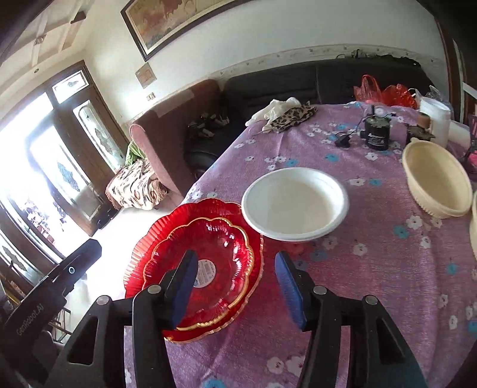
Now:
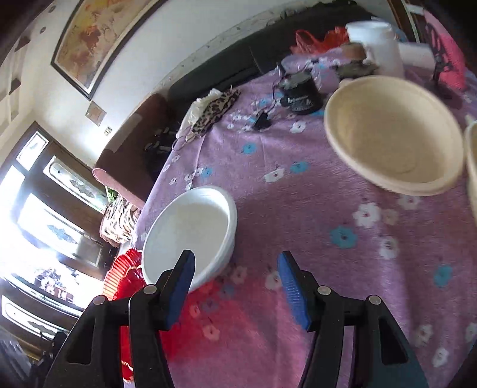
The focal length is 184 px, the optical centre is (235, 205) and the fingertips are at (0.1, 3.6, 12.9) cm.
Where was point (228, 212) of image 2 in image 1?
[342, 196]
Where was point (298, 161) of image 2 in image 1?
[374, 179]
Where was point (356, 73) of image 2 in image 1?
[420, 135]
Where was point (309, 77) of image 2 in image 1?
[388, 124]
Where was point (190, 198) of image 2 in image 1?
[298, 174]
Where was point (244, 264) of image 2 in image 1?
[334, 236]
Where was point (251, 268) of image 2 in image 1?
[340, 239]
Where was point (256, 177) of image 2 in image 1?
[342, 179]
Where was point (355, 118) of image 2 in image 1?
[414, 165]
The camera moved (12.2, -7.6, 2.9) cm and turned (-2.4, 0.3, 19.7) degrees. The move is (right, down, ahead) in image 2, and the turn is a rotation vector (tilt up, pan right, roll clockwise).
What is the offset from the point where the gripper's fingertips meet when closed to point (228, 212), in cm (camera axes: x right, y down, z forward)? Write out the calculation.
In image 1: (342, 196)
Lens distortion: too large to triangulate
Estimated depth ≈ 17.1 cm
Right of the camera = (x - centre x) · depth / focal length = (228 - 235) · 17.1 / 184 = -0.7 cm
Down from the camera = (y - centre y) · depth / focal length = (212 - 205) · 17.1 / 184 = 0.7 cm
Offset = (right, down, depth) - fingertips = (-0.7, 0.7, 17.1) - (0.1, 3.6, 12.9) = (-0.8, -2.9, 4.2) cm
If I closed now, would that point be between the fingertips? no
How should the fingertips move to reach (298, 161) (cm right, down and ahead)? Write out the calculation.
In image 1: (374, 179)
Lens distortion: too large to triangulate
Estimated depth ≈ 20.7 cm
Right of the camera ≈ 7.6 cm
Down from the camera ≈ -5.3 cm
Offset = (right, down, depth) - fingertips = (7.6, -5.3, 20.7) - (0.1, 3.6, 12.9) = (7.5, -8.9, 7.8) cm
If I closed now, would that point be between the fingertips? no
